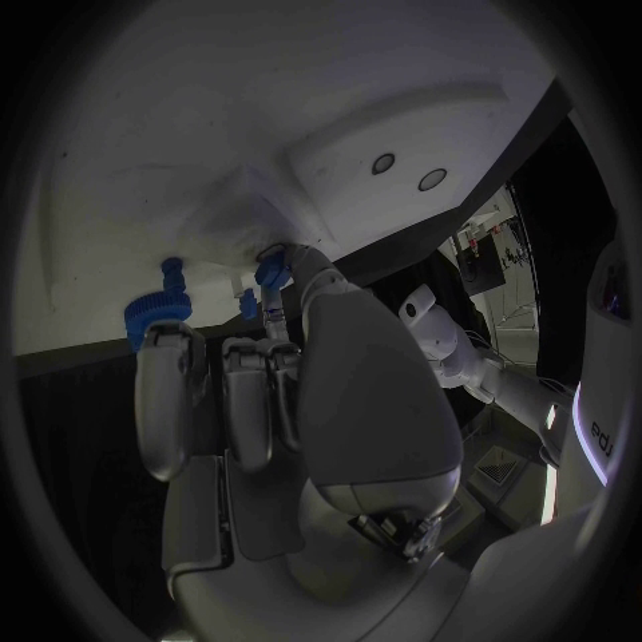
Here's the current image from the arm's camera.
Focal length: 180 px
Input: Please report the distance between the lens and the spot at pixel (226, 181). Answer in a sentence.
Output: The spot at pixel (226, 181) lies at roughly 6.0 centimetres from the camera.
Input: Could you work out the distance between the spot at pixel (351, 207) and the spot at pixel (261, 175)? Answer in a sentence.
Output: A string stretched from the spot at pixel (351, 207) to the spot at pixel (261, 175) would measure 6.3 centimetres.
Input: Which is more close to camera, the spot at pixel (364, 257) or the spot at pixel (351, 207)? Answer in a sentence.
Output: Of the spot at pixel (364, 257) and the spot at pixel (351, 207), the one in front from the camera's view is the spot at pixel (351, 207).
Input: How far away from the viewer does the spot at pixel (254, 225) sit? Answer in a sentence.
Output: The distance between the lens and the spot at pixel (254, 225) is 8.7 centimetres.
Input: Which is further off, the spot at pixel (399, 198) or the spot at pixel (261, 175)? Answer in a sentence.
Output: Between the spot at pixel (399, 198) and the spot at pixel (261, 175), the greater distance from the camera belongs to the spot at pixel (399, 198).
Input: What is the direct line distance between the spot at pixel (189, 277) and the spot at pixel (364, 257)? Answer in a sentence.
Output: The actual distance between the spot at pixel (189, 277) and the spot at pixel (364, 257) is close to 23.0 centimetres.
